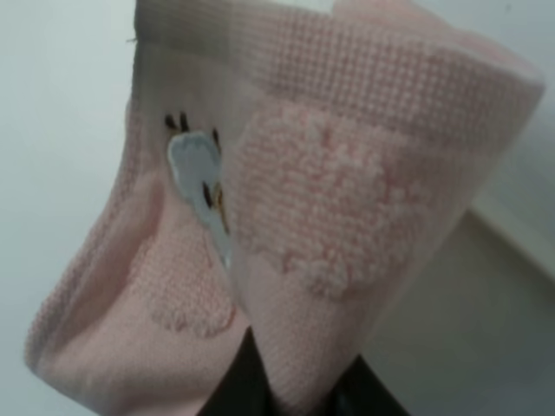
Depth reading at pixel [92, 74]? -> About 0.27 meters.
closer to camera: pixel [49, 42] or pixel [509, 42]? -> Pixel [509, 42].
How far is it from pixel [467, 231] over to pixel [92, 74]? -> About 0.20 meters.
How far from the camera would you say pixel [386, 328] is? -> About 0.19 meters.
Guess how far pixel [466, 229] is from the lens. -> About 0.18 meters.
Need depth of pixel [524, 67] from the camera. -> About 0.18 meters.
